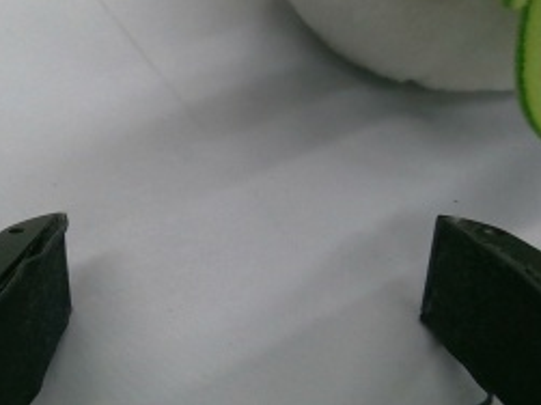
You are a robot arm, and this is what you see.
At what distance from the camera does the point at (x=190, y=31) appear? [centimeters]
The camera is 14.7 cm from the point at (x=190, y=31).
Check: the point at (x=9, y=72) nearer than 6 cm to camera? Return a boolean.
false
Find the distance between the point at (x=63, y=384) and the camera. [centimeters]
The point at (x=63, y=384) sits about 9.2 cm away.
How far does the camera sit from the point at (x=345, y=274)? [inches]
Estimated at 4.4 in.
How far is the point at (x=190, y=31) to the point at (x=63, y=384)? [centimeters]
Close to 10.9 cm.
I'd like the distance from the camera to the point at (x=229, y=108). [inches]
That's 5.2 in.
